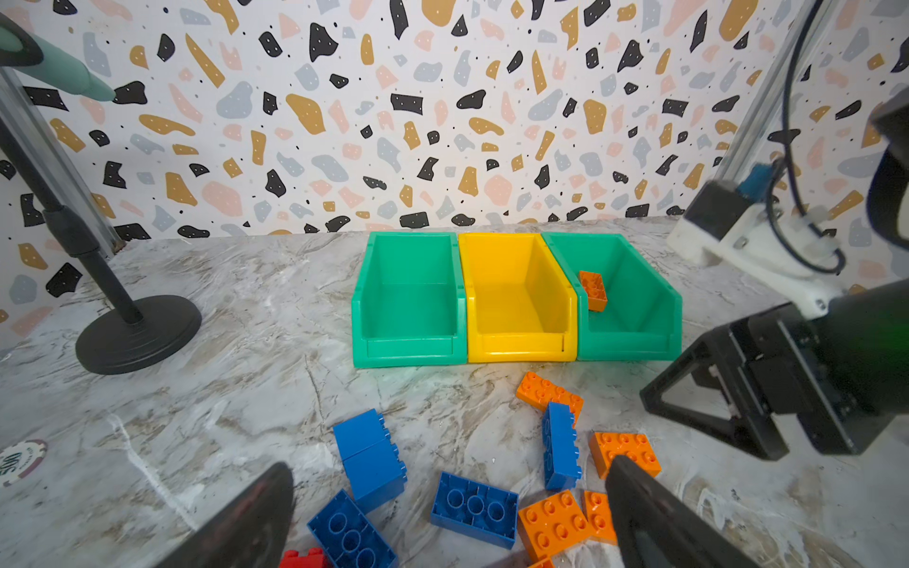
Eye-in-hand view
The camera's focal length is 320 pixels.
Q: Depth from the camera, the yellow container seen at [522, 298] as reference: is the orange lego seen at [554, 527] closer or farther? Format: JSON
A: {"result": "closer"}
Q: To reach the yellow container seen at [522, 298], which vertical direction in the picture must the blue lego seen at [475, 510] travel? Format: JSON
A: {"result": "up"}
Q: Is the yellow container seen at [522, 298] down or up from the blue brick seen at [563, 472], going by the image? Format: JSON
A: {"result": "up"}
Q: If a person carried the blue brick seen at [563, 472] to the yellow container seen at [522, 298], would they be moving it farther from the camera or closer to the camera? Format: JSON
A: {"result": "farther"}
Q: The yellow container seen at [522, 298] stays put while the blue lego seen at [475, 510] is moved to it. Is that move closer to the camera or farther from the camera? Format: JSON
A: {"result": "farther"}
